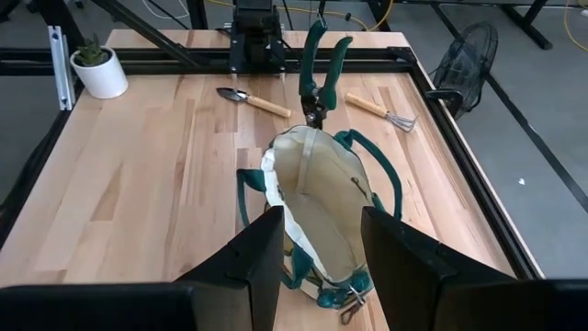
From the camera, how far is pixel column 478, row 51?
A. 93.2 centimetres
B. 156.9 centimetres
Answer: B.
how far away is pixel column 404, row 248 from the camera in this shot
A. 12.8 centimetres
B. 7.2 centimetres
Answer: B.
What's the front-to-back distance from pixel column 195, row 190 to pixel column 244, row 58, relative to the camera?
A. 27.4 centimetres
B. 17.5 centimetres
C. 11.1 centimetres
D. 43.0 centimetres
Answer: B.
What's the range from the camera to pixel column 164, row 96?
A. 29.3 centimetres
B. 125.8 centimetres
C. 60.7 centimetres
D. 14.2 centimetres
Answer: C.
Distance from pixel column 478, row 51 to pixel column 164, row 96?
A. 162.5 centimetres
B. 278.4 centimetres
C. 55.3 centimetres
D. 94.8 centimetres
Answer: A.
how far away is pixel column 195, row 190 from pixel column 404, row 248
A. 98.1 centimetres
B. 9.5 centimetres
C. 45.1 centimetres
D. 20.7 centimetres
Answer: C.
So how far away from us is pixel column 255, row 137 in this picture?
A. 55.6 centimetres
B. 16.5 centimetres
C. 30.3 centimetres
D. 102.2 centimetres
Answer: A.
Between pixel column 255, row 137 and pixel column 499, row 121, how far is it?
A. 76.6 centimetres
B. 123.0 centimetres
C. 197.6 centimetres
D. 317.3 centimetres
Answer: C.
